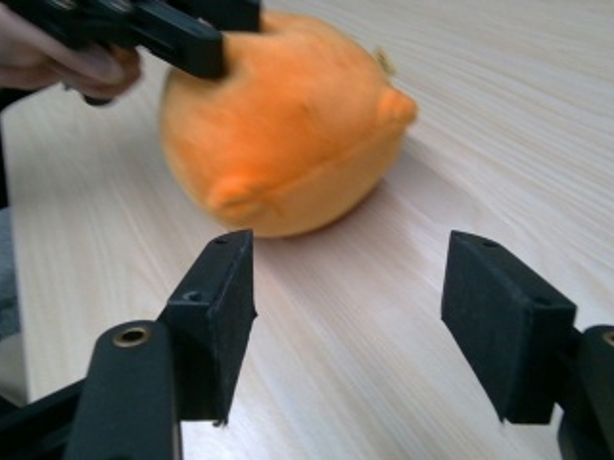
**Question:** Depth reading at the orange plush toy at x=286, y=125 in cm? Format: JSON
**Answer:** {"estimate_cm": 18.1}

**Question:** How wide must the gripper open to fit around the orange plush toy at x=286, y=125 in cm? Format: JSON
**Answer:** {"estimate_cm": 11.2}

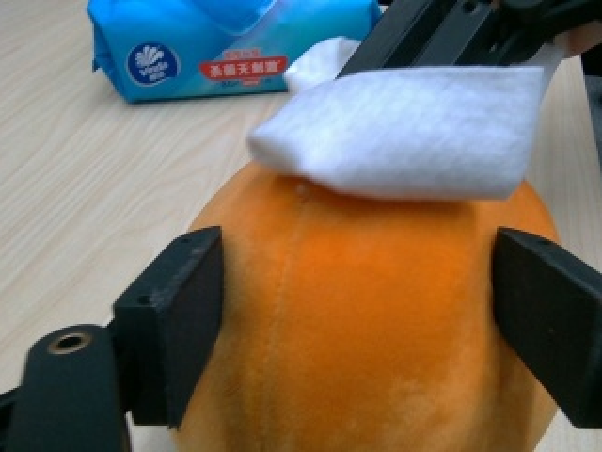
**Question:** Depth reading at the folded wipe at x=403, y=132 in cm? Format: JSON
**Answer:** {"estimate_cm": 7.7}

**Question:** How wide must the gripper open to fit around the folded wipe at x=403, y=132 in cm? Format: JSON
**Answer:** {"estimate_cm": 2.6}

